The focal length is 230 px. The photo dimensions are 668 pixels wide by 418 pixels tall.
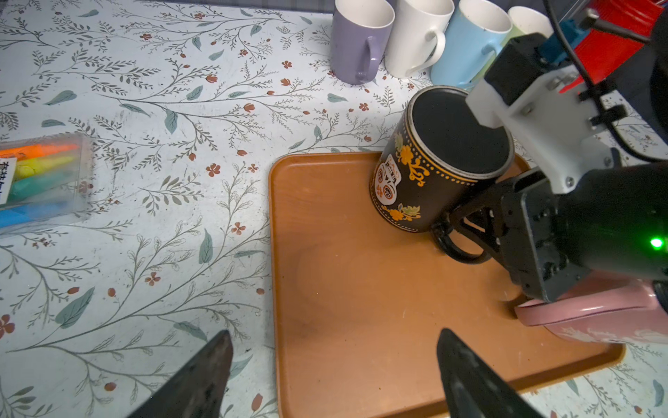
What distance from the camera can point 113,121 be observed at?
288mm

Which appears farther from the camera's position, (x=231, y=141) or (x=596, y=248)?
(x=231, y=141)

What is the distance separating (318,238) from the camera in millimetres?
264

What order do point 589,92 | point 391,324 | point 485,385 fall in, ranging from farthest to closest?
1. point 391,324
2. point 589,92
3. point 485,385

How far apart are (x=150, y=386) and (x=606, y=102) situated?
354 millimetres

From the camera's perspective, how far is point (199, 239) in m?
0.246

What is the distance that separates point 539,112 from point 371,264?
0.600 ft

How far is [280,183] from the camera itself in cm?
28.5

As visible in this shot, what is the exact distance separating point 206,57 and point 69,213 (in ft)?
0.869

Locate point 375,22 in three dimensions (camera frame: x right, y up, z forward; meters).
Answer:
(0.064, 0.269, 0.361)

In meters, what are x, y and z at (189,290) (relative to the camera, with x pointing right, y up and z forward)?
(-0.139, -0.073, 0.225)

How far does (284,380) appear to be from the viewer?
0.202m

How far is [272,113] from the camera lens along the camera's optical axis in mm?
334

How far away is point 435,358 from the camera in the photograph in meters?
0.231

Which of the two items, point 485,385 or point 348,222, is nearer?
point 485,385

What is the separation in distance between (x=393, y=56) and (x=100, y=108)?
1.369ft

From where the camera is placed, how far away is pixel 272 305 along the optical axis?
231 millimetres
